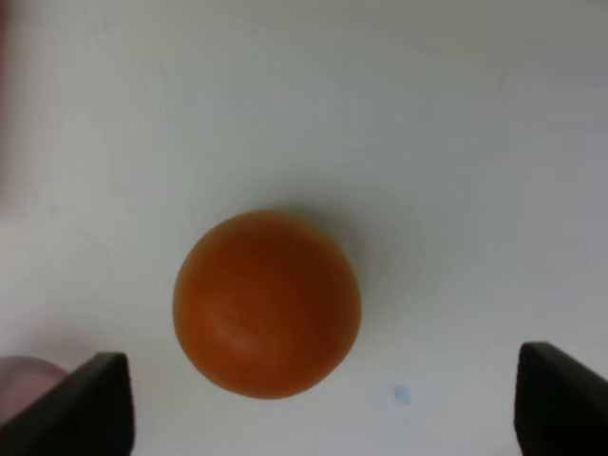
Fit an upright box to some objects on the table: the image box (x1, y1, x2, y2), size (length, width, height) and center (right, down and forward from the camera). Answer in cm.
orange ball: [173, 211, 361, 399]; [5.8, 5.6, 5.4]; [-1.3, 2.3, 19.8] cm

